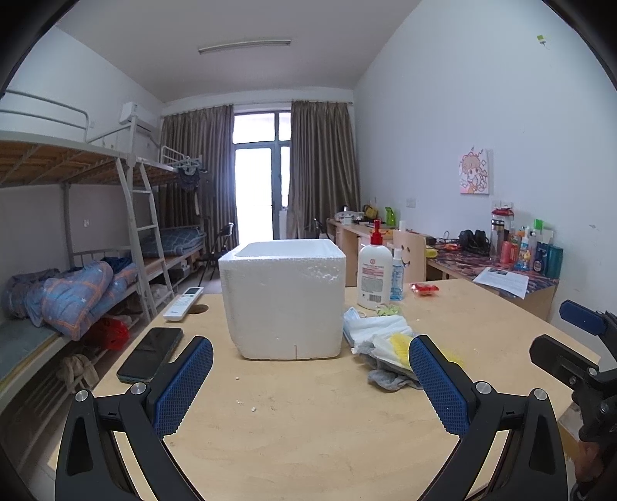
<question>Distance of the spot at (182, 133) from the lens?</question>
<answer>3.01 metres.</answer>
<question>Relative to the camera, is the bare wooden table @ (309, 424) nearer than the white foam box @ (285, 297)?</question>
<answer>Yes.</answer>
<question>In terms of distance to the camera, which is greater: the spot at (282, 271) or the spot at (236, 151)?</question>
<answer>The spot at (236, 151).</answer>
<question>I'm trying to figure out if the spot at (425, 234) or the spot at (344, 140) is closer to the camera. Which?</question>
<answer>The spot at (425, 234).</answer>
<question>Estimate depth: the spot at (209, 282).</question>
<answer>2.89 metres.</answer>
<question>Under 7.2 metres from the camera, the spot at (291, 98)?</question>
<answer>Yes.</answer>
<question>how far away is the white foam box @ (285, 297) from the bare wooden table @ (309, 424)</question>
<answer>0.16 metres.</answer>
<question>Measure how far the spot at (182, 133) and the spot at (291, 98) are from each other.</question>
<answer>1.87 metres.</answer>
